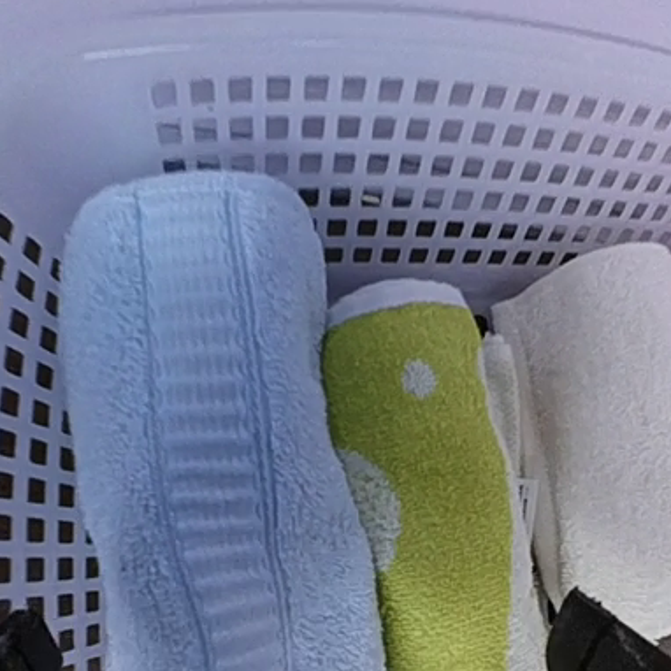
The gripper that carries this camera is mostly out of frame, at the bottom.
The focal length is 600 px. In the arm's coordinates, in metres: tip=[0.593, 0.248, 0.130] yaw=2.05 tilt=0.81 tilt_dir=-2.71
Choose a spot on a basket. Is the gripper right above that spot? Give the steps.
Basket: pixel (469, 153)
Where the gripper would land: (299, 633)
Offset right in the image ≈ 0.057 m
Offset up in the image ≈ 0.135 m
Image right, in the arm's axes = (cos(yaw), sin(yaw)) = (cos(2.05), sin(2.05)) = (-0.461, 0.887)
Image up, in the arm's axes = (-sin(yaw), cos(yaw)) = (-0.887, -0.461)
Move = offset right × image right + offset up × image up = 0.057 × (-0.461, 0.887) + 0.135 × (-0.887, -0.461) = (-0.146, -0.012) m
New position = tip + move = (0.593, 0.248) + (-0.146, -0.012) = (0.447, 0.236) m
Distance to move = √((-0.146)² + (-0.012)²) = 0.146 m
Lined up (within 0.02 m)? 0.146 ≥ 0.02, so no
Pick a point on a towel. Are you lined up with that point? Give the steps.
Towel: pixel (243, 627)
Where the gripper would land: (299, 633)
Offset right in the image ≈ -0.012 m
Offset up in the image ≈ 0.002 m
Image right, in the arm's axes = (cos(yaw), sin(yaw)) = (cos(2.05), sin(2.05)) = (-0.461, 0.887)
Image up, in the arm's axes = (-sin(yaw), cos(yaw)) = (-0.887, -0.461)
Move = offset right × image right + offset up × image up = -0.012 × (-0.461, 0.887) + 0.002 × (-0.887, -0.461) = (0.004, -0.012) m
New position = tip + move = (0.593, 0.248) + (0.004, -0.012) = (0.597, 0.236) m
Distance to move = √(0.004² + (-0.012)²) = 0.013 m
Lined up (within 0.02 m)? 0.013 < 0.02, so yes
